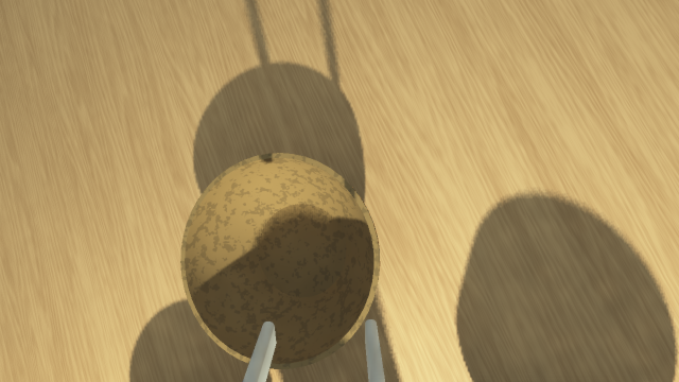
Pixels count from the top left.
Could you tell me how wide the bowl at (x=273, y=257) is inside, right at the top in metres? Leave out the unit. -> 0.10
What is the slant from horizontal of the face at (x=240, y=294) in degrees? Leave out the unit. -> 55
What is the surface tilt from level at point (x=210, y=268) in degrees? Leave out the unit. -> 69
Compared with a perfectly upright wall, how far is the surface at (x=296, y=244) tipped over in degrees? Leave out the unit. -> 90
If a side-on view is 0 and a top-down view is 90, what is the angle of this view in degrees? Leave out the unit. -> 76
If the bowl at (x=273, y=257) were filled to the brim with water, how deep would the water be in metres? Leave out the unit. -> 0.04
